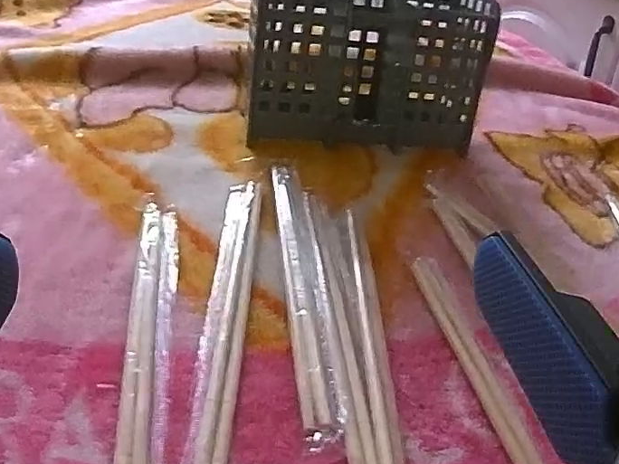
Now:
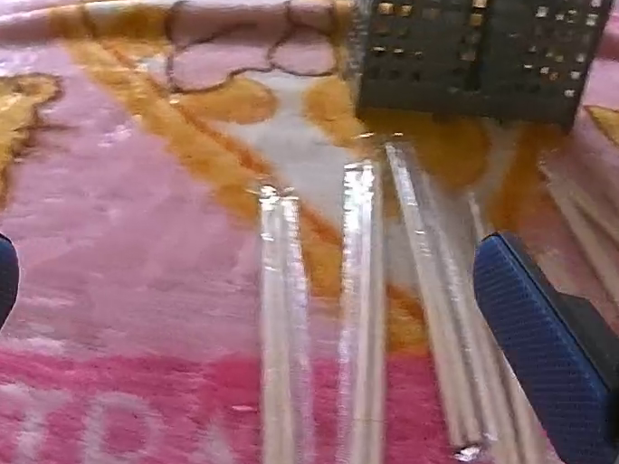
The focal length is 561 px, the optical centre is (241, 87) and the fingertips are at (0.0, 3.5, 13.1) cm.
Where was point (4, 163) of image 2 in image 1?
out of view
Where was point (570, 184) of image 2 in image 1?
[456, 201]
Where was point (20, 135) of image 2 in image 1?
out of view
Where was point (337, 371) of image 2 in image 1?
[196, 359]
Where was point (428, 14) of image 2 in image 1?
[315, 49]
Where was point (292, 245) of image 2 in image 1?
[167, 252]
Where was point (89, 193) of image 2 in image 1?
out of view
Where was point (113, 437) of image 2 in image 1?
out of view
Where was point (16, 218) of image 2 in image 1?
out of view
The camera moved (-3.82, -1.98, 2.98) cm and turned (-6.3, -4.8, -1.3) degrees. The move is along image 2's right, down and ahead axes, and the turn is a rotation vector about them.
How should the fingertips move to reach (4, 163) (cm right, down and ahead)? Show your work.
In image 1: out of view, so can't triangulate
Depth ≈ 27.8 cm
Right of the camera ≈ -12.6 cm
Down from the camera ≈ 4.0 cm
Offset = (right, down, depth) − fingertips = (-12.6, 4.0, 27.8) − (0.0, 3.5, 13.1) = (-12.6, 0.5, 14.7) cm
Between the fingers? no
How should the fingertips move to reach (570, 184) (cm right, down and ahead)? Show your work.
In image 1: (456, 201)
Lens distortion: too large to triangulate
Depth ≈ 30.0 cm
Right of the camera ≈ 20.4 cm
Down from the camera ≈ 6.0 cm
Offset = (right, down, depth) − fingertips = (20.4, 6.0, 30.0) − (0.0, 3.5, 13.1) = (20.4, 2.5, 16.9) cm
Between the fingers? no
